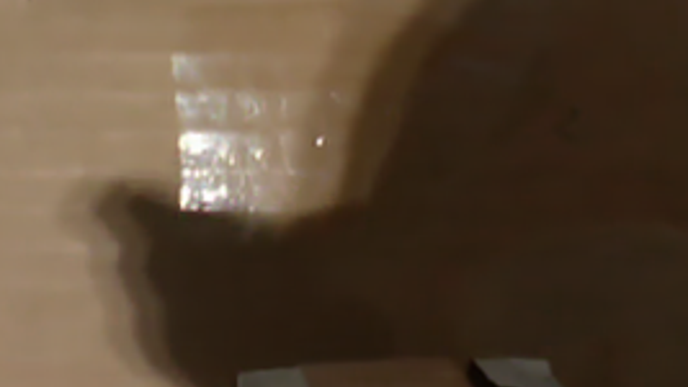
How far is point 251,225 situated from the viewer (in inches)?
9.46

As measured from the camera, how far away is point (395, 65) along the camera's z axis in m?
0.238

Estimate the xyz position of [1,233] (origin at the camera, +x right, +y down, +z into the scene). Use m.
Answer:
(-0.071, 0.009, 0.237)

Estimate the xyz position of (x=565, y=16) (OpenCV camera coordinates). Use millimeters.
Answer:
(44, -35, 240)

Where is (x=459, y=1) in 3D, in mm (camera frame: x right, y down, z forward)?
(23, -39, 238)

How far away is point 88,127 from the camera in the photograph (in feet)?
0.773

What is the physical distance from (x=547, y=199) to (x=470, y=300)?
0.026m

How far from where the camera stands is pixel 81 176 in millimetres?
237

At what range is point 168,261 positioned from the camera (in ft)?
0.788

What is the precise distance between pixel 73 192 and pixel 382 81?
67 millimetres

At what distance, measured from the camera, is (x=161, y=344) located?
0.242m

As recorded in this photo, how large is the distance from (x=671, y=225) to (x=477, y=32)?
55 mm

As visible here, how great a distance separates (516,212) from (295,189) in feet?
0.147

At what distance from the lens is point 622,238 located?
0.245 m

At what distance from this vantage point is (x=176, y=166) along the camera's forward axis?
0.238 m

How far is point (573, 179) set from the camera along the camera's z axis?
0.798ft

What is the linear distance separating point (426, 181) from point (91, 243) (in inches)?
2.76

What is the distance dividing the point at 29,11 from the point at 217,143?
47 millimetres
